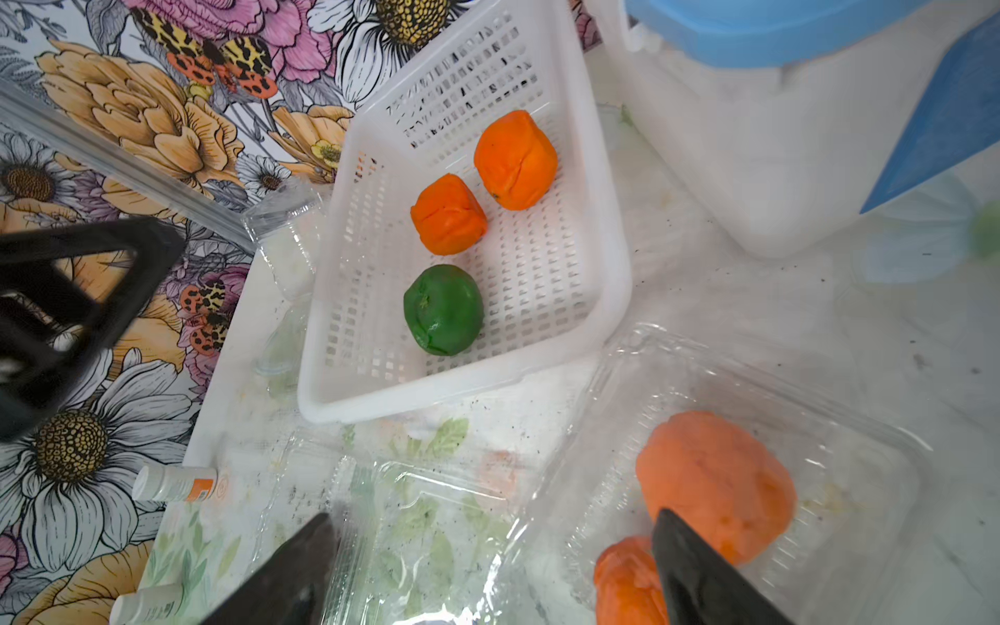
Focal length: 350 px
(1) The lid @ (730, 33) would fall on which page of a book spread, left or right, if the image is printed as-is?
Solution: Right.
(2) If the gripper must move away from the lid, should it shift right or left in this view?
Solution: Left.
